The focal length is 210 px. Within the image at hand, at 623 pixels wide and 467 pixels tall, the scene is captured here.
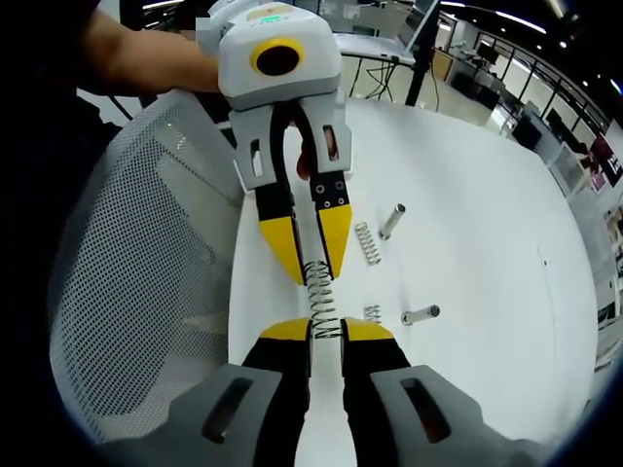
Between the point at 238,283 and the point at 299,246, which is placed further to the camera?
the point at 238,283

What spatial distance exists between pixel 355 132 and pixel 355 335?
0.370 m

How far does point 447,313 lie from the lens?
0.201 meters

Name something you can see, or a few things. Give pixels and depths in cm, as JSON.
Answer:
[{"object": "loose spring", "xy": [367, 242], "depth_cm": 24.2}]

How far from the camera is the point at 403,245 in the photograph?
24.6 cm

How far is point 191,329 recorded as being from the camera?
0.185 m

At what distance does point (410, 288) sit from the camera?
0.217 m

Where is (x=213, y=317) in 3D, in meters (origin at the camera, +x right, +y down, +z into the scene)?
(-0.137, 0.114, 0.227)

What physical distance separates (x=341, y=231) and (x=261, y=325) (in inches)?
5.47

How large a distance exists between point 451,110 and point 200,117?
369.8 cm

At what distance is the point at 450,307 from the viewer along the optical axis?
204 millimetres

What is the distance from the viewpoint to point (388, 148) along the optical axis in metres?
0.347

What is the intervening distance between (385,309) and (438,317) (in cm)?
7.1

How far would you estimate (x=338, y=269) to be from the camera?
0.421ft

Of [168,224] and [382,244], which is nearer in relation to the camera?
[168,224]

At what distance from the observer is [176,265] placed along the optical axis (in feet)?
0.643

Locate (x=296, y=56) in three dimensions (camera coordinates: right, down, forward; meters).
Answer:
(-0.011, -0.088, 0.077)

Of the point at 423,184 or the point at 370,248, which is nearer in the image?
the point at 370,248
